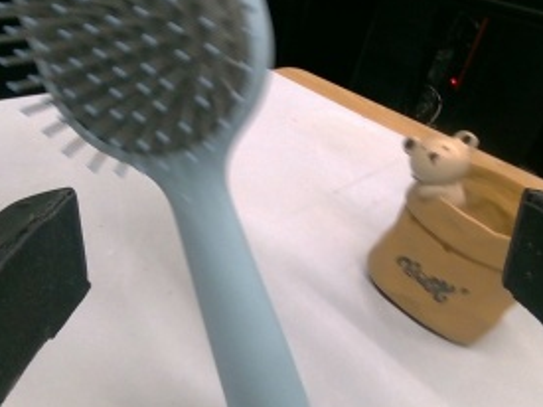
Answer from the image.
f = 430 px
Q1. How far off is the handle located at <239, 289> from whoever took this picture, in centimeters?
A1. 14.4cm

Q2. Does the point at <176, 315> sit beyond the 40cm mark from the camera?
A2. no

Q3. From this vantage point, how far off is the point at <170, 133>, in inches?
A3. 5.0in

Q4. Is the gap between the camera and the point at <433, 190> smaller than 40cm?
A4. yes

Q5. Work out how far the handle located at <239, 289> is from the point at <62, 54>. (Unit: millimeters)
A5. 92mm

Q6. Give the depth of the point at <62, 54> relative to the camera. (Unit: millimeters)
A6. 124mm

